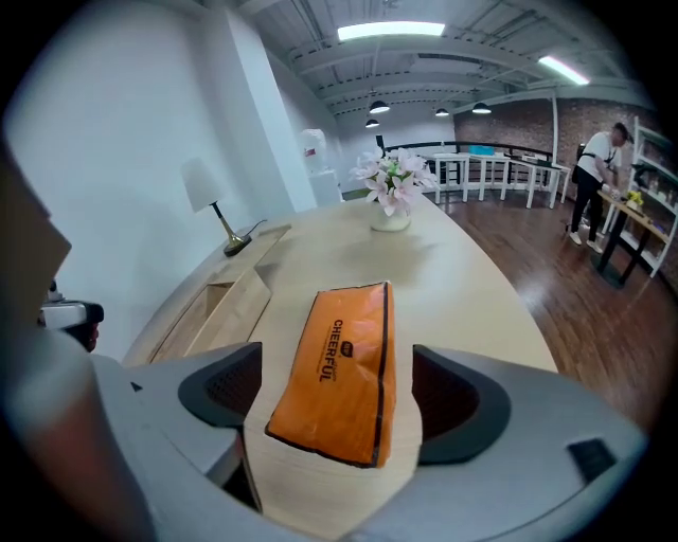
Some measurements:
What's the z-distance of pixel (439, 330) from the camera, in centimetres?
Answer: 17.8 centimetres
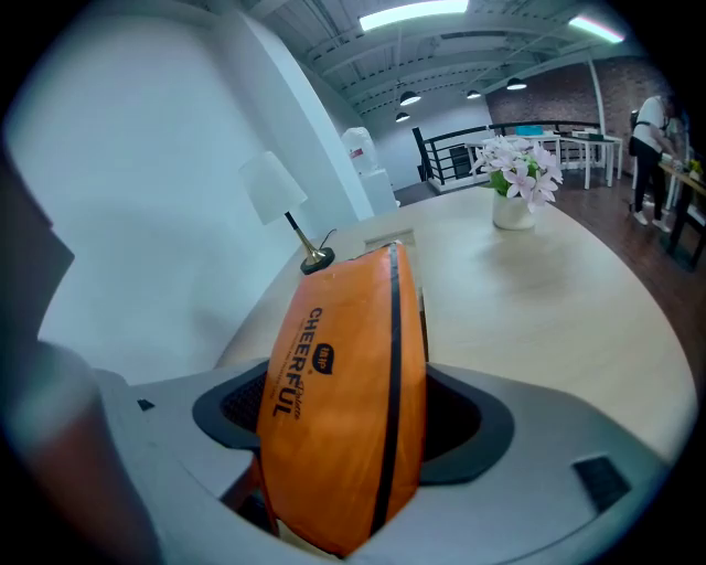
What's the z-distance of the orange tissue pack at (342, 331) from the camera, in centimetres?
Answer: 9.4 centimetres
